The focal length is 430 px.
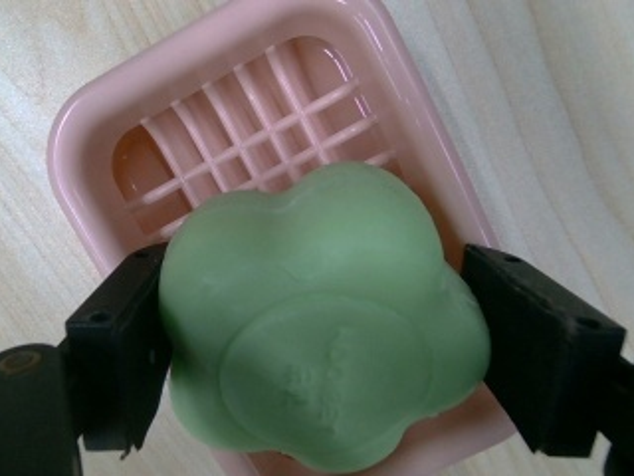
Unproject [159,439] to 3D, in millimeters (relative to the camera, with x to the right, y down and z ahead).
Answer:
(-53, 67, 139)

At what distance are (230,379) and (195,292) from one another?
1.5 centimetres

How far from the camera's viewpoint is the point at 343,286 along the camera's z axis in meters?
0.066

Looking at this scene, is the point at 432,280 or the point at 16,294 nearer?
the point at 432,280

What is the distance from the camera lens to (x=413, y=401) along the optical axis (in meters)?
0.071

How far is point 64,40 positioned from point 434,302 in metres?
0.122

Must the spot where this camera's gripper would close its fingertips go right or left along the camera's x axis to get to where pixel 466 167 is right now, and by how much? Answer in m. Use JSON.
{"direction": "right", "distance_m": 0.046}

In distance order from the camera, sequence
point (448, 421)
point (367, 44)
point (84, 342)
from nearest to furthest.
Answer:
point (84, 342) → point (367, 44) → point (448, 421)

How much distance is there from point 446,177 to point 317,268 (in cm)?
4.8

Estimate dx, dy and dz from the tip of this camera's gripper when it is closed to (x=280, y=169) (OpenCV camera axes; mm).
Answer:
(-8, -24, 0)

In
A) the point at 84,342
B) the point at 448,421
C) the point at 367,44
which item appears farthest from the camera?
the point at 448,421

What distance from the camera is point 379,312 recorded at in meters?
0.067

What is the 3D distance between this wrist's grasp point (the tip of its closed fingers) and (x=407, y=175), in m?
0.032

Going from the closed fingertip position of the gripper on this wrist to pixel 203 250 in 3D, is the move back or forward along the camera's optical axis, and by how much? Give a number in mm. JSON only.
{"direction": "back", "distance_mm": 44}

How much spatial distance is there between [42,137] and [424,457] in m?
0.139

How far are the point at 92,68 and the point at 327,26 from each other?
0.072 meters

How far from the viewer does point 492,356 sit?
85mm

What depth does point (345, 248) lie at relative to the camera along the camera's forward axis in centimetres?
6.6

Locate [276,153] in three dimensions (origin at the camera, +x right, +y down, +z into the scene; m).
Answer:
(-0.011, -0.022, 0.114)

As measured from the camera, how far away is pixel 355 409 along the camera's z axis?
0.069m

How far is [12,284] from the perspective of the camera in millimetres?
127

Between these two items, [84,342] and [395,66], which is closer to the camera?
[84,342]

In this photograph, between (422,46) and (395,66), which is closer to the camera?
(395,66)

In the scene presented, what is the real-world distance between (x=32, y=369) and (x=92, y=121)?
0.057m

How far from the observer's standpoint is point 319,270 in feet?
0.216

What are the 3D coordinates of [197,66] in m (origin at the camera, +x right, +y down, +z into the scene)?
(-0.027, -0.038, 0.093)

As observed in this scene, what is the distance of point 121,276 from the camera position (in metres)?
0.075
